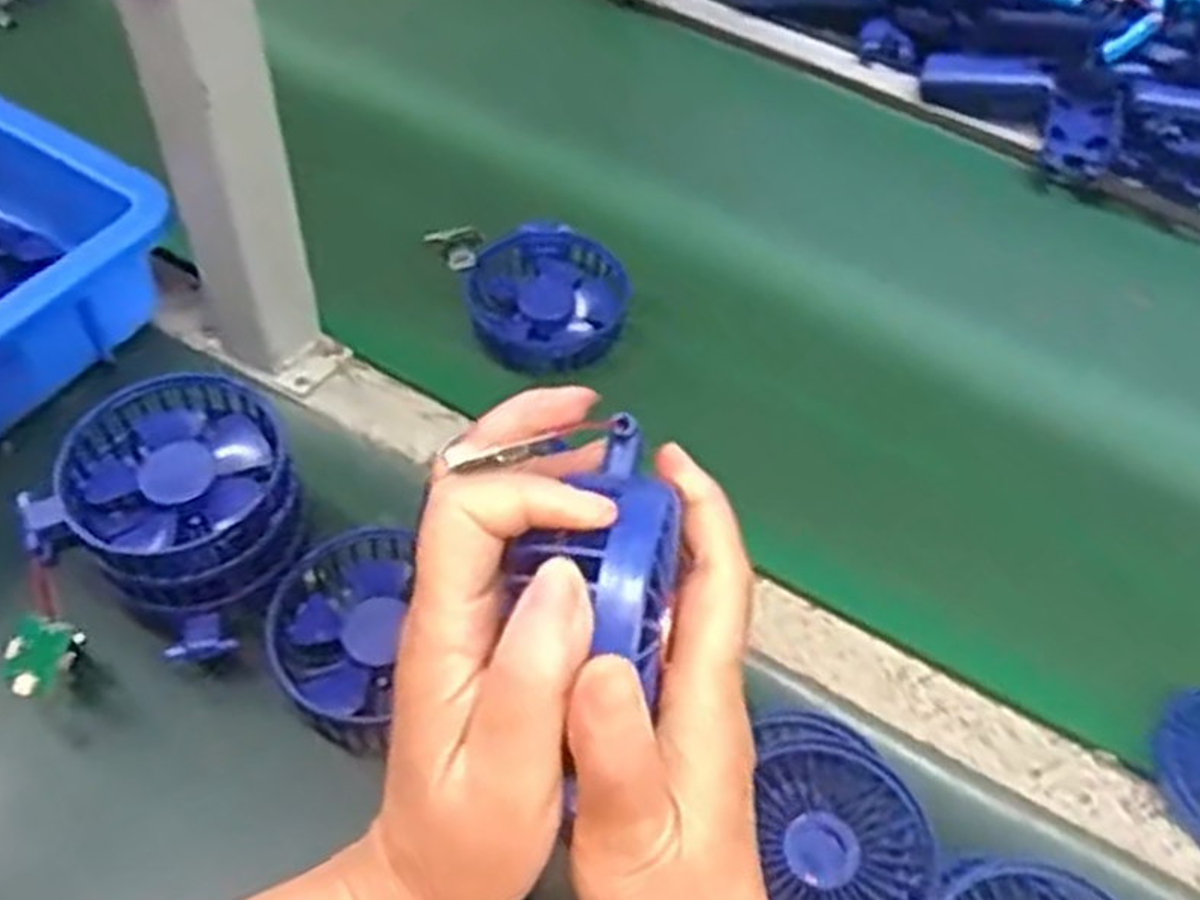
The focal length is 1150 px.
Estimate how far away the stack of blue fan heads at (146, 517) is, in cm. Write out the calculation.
Endpoints: (258, 393), (115, 590)
Actual span: about 10.9 cm
Apparent span = sqrt((258 - 115)^2 + (590 - 393)^2) = 243 px
Depth = focal length * actual span / apparent span = 1150 * 10.9 / 243 = 51.6 cm
